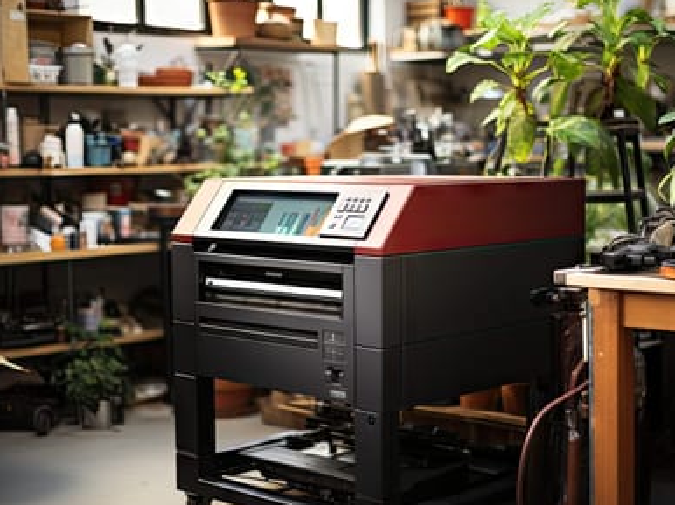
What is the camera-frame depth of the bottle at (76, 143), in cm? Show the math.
Opposite edges: (74, 111), (74, 168)
Physical size across the view ≈ 27.0 cm
Apparent size = 168 − 111 = 57 px
Focal length ≈ 1250 px
Distance = focal length × physical size ÷ apparent size = 1250 × 27.0 ÷ 57 = 592.1 cm
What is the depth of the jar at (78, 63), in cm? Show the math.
Opposite edges: (78, 42), (78, 84)
Physical size across the view ≈ 20.0 cm
Apparent size = 84 − 42 = 42 px
Distance = focal length × physical size ÷ apparent size = 1250 × 20.0 ÷ 42 = 595.2 cm
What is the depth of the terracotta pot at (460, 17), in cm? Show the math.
Opposite edges: (443, 17), (474, 17)
Physical size across the view ≈ 20.4 cm
Apparent size = 474 − 443 = 31 px
Distance = focal length × physical size ÷ apparent size = 1250 × 20.4 ÷ 31 = 822.6 cm
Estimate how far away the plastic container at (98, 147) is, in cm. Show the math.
Opposite edges: (98, 132), (98, 166)
Physical size across the view ≈ 16.3 cm
Apparent size = 166 − 132 = 34 px
Distance = focal length × physical size ÷ apparent size = 1250 × 16.3 ÷ 34 = 599.3 cm
